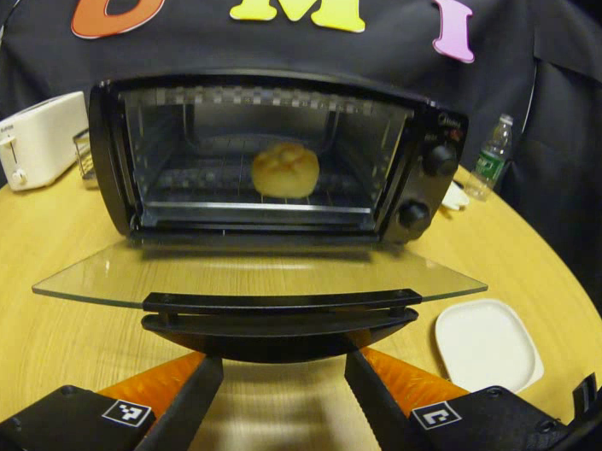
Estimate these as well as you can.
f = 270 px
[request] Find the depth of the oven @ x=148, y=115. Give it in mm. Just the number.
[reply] 221
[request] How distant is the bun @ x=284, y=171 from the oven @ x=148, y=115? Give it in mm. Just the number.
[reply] 158
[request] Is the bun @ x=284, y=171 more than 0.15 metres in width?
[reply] nope
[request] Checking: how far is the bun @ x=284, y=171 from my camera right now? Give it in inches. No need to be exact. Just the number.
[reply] 10
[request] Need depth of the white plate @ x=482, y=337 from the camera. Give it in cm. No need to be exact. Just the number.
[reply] 21
